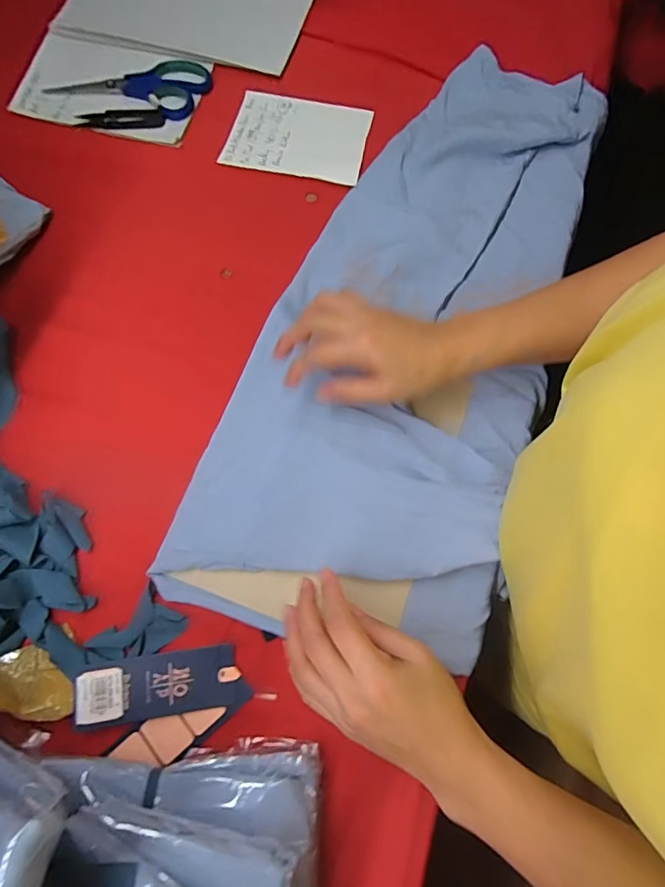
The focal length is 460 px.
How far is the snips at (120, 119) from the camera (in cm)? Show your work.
Endpoints: (77, 123), (166, 119)
Real size ≈ 9.9 cm
Apparent size = √((166 - 77)² + (123 - 119)²) = 89 px
Distance from the camera = focal length · real size / apparent size = 460 · 9.9 / 89 = 51.2 cm
